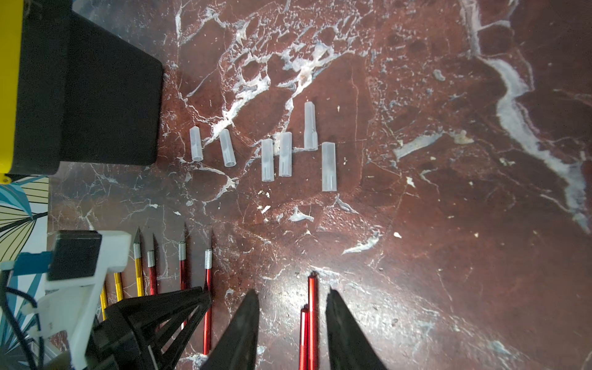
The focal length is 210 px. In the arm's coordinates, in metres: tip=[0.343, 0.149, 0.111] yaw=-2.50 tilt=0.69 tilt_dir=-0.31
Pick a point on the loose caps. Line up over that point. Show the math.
Loose caps: at (267, 160)
Going straight down, the gripper lands at: (340, 252)
Offset right in the picture ≈ -0.069 m
Offset up in the picture ≈ 0.079 m
Picture right, in the arm's axes = (cos(yaw), sin(yaw)) = (cos(-2.50), sin(-2.50)) = (-0.801, -0.598)
Picture up, in the arm's axes = (-sin(yaw), cos(yaw)) = (0.598, -0.801)
Move = offset right * picture right + offset up * picture up = -0.069 * (-0.801, -0.598) + 0.079 * (0.598, -0.801) = (0.103, -0.022) m
New position = tip + move = (0.343, 0.149) + (0.103, -0.022) = (0.446, 0.127) m
Distance to move = sqrt(0.103^2 + (-0.022)^2) = 0.105 m
Lined up already (within 0.02 m)? 0.105 >= 0.02, so no
